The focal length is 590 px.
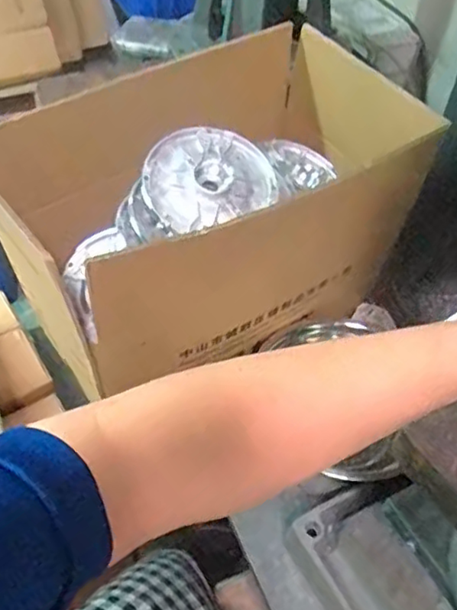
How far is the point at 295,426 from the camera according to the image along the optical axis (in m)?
0.324

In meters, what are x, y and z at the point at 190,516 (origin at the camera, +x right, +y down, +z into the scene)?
(-0.021, 0.116, 0.319)

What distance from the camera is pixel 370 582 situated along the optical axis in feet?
1.927

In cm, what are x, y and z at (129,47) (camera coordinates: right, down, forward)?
(-32.6, -84.5, 197.8)

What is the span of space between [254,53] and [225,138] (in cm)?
20.1

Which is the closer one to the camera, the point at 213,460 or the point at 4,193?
the point at 213,460

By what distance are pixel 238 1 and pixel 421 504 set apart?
2.319 feet

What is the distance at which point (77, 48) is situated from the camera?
2.269 meters

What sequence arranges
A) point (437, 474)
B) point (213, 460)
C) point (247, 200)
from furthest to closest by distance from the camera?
1. point (247, 200)
2. point (437, 474)
3. point (213, 460)

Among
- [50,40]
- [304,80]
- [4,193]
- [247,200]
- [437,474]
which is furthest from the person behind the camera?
[50,40]

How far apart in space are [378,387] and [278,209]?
0.950 ft

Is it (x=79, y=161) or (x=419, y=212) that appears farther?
(x=419, y=212)

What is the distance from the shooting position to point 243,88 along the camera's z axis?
2.634 feet

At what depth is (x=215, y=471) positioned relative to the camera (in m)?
0.306

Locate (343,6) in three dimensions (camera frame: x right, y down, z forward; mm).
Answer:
(287, -746, 1528)

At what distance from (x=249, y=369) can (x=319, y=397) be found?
41 millimetres

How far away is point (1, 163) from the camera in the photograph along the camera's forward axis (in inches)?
27.11

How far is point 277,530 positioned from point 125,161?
0.507m

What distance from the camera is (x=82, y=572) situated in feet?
0.899

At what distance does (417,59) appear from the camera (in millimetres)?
1526

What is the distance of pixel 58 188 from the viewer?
2.509 ft

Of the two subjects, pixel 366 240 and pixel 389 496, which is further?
pixel 366 240

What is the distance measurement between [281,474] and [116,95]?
1.804 ft
